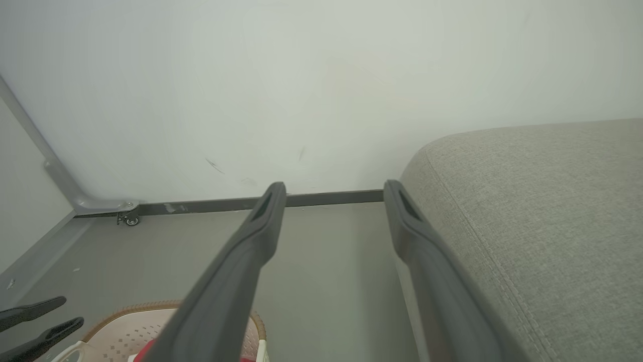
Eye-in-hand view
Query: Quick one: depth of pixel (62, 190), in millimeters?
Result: 735 millimeters
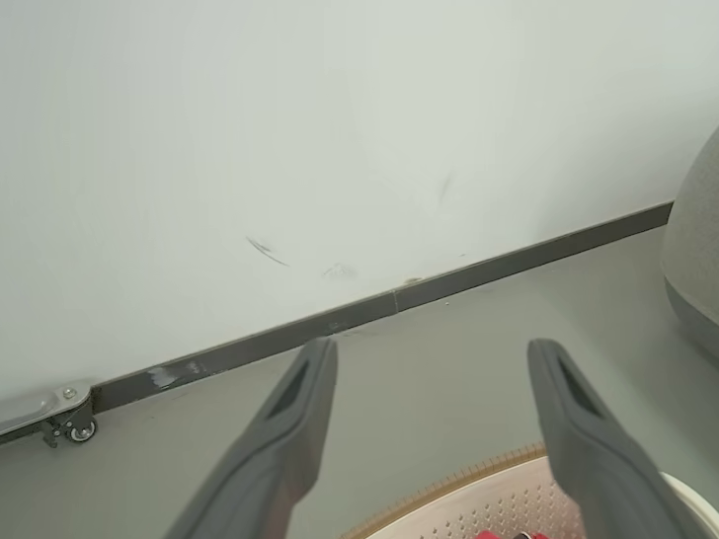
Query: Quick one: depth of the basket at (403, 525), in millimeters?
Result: 370 millimeters
